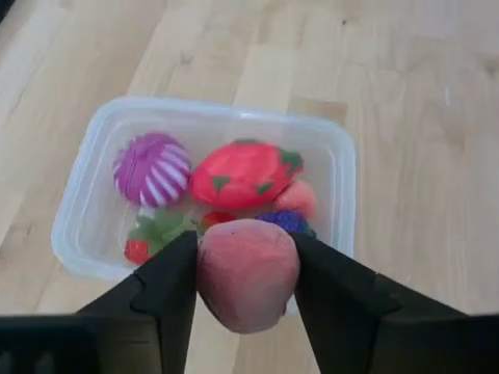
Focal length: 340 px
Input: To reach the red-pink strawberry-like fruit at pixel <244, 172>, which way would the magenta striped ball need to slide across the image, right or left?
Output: Right
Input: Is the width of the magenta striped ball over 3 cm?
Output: Yes
